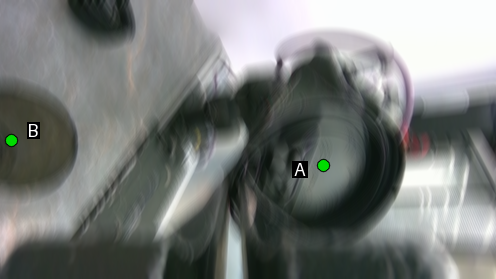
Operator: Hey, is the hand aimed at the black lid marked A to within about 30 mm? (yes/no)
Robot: No
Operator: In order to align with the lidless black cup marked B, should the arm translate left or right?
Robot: Confirmed: left.
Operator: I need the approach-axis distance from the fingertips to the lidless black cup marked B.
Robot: 104 mm forward.
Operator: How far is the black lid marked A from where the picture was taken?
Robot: The depth is 153 mm.
